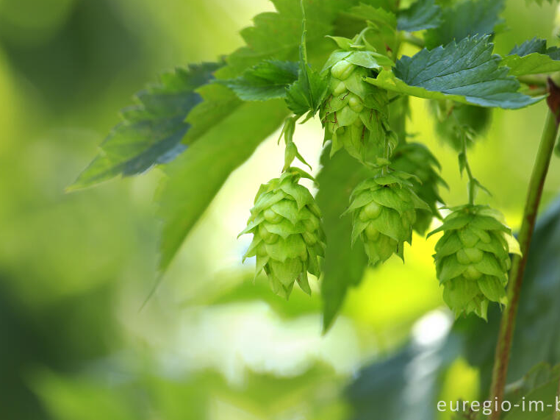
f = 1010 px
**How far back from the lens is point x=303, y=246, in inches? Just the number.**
10.3

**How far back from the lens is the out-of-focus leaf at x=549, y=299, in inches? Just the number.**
14.4

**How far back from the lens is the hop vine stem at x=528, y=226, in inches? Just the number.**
11.1

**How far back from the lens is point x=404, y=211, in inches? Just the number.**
10.1

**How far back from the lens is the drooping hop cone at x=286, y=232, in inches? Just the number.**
10.3

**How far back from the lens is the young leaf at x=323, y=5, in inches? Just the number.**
11.5

